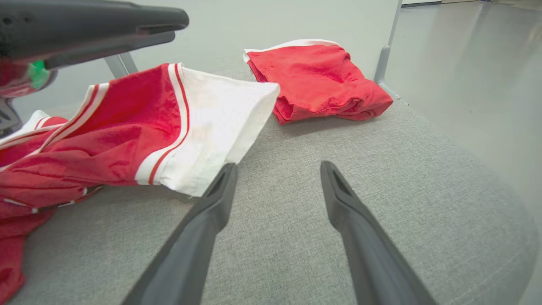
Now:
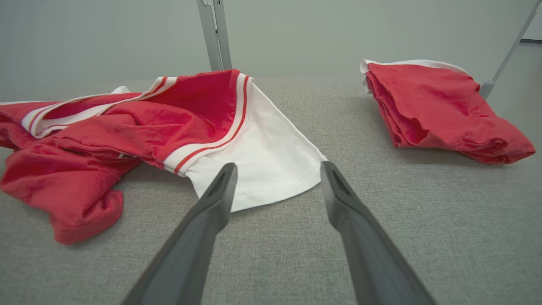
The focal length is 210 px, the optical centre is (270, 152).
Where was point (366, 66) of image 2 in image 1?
[247, 55]
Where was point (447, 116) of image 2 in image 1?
[317, 87]
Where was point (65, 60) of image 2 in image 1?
out of view
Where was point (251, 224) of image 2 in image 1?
[142, 233]
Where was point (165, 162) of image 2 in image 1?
moved
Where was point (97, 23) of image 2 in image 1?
out of view
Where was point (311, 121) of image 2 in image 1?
hidden
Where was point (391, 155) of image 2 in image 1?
[278, 132]
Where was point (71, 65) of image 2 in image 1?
out of view
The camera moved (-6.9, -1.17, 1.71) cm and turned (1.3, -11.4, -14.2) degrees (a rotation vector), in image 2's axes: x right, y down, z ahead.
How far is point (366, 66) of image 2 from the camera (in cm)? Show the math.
Match in image 1: (247, 55)
Lens distortion: small
Corrected for the turn = (247, 55) rotated by (-1.3, 11.4, 14.2) degrees = (312, 62)
Parallax in x = 312 - 366 = -54 px
Pixels from centre = 312 - 270 = 42 px
Depth = (focal length · move right - pixels from centre · move ahead) / parallax = (210 · (-6.9) - 42 · 1.71) / (-54) = (-1449 - 71.82) / (-54) = -1520.82 / (-54) = 28.2 cm
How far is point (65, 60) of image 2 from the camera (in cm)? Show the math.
Match in image 1: out of view, so can't triangulate
Depth by eye ≈ 71.8 cm
